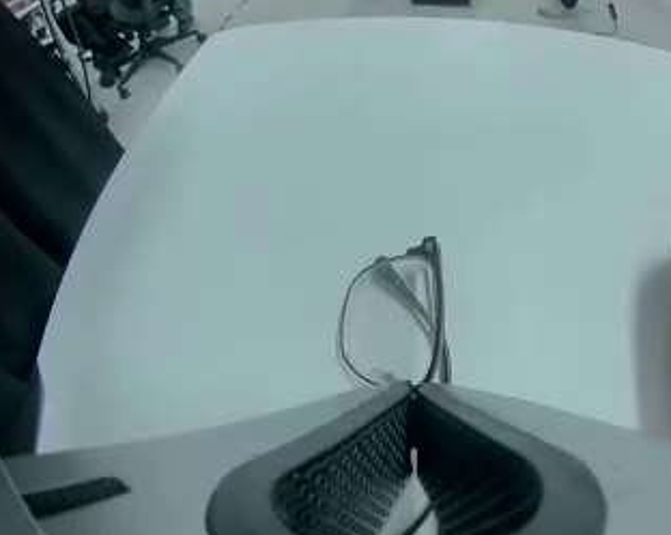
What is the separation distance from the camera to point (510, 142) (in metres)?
0.176

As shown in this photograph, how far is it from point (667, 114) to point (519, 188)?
181mm

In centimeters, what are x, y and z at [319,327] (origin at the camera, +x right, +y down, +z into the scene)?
(-0.8, 2.8, 15.5)

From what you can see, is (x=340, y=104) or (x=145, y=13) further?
(x=145, y=13)

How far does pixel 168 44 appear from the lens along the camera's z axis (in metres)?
1.896

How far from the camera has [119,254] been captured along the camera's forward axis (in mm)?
197

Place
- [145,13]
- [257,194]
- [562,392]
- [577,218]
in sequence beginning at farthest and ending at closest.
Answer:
[145,13]
[257,194]
[577,218]
[562,392]

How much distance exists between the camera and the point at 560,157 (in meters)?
0.164

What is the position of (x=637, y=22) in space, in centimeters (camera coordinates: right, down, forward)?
(228.7, -192.3, 138.9)

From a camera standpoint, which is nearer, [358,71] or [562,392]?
[562,392]

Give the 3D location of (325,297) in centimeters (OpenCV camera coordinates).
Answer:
(-0.5, 1.5, 16.0)

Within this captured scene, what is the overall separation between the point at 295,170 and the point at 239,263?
65 mm

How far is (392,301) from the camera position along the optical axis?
152 millimetres

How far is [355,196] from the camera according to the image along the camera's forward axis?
0.592 ft

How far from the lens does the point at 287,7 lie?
196.9cm

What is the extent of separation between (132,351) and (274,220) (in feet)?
0.345

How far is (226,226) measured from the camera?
7.45 inches

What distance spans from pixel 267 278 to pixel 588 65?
313 mm

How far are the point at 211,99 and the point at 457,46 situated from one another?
21.5cm

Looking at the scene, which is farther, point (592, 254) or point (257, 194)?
point (257, 194)

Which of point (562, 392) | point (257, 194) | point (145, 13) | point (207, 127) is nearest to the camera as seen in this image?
point (562, 392)

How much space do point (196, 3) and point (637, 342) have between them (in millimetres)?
3575

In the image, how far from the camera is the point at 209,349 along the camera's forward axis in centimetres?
16.1
